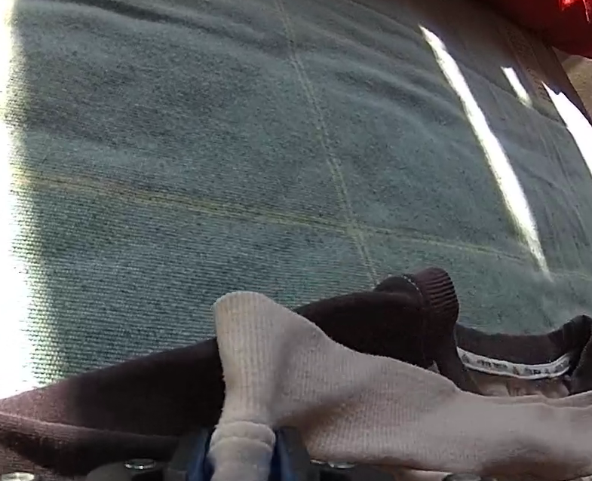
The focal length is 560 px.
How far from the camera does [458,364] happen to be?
0.238 meters

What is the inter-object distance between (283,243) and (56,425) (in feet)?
0.416

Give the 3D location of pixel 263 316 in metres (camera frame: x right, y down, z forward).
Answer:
(-0.010, 0.022, 0.165)

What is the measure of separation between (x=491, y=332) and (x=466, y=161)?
5.10 inches

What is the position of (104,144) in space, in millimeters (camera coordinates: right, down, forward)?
(-73, -38, 207)

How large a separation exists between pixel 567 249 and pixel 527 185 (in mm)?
62

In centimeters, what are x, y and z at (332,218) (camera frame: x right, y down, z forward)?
(1.7, -1.0, 25.8)

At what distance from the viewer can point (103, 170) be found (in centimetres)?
19.9

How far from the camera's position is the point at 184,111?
0.238m

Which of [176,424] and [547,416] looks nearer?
[176,424]

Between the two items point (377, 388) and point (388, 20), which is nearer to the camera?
point (377, 388)

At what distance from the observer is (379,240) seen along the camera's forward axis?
0.890 feet

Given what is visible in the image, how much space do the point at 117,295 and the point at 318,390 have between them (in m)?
0.072

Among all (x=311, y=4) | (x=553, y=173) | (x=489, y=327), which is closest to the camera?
(x=489, y=327)

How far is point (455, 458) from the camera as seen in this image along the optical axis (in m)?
0.176

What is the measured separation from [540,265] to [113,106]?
0.298 m

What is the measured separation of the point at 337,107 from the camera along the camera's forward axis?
0.305 meters

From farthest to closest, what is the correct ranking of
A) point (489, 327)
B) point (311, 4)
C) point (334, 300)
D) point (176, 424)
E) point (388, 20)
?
point (388, 20), point (311, 4), point (489, 327), point (334, 300), point (176, 424)

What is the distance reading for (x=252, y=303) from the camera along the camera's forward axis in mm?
167

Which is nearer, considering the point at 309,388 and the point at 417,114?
the point at 309,388

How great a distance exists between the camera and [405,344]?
213 mm

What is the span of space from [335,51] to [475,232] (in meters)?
0.139

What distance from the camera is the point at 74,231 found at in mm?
179
